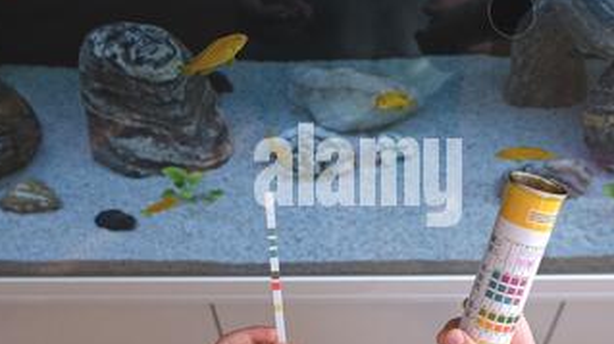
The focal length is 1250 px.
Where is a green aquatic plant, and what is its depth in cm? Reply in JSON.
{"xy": [181, 191], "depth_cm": 116.9}
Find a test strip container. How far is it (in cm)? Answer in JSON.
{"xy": [511, 262], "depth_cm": 82.2}
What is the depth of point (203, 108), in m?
1.133
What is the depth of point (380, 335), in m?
1.254
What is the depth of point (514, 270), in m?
0.823
